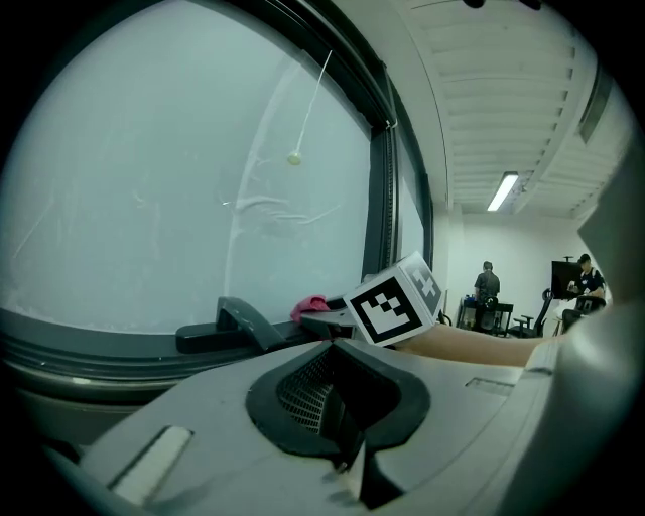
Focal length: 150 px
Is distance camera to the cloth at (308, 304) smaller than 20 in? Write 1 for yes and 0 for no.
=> 1
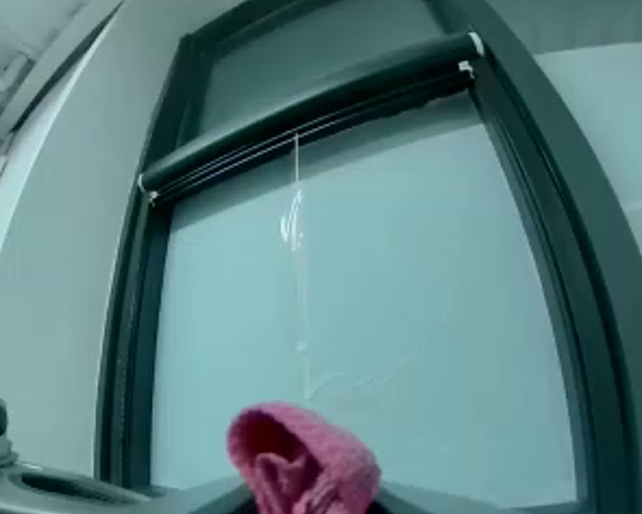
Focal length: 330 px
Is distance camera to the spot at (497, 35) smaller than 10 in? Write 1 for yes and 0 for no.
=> 0
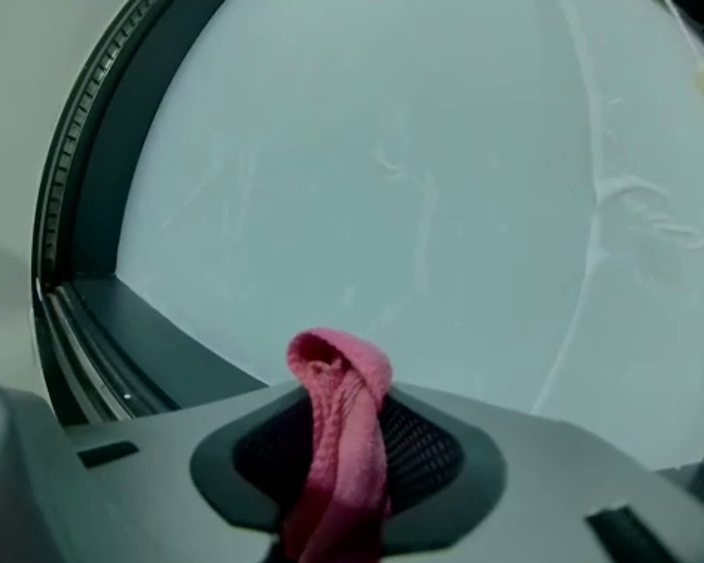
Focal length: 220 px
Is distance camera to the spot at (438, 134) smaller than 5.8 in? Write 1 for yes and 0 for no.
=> 1
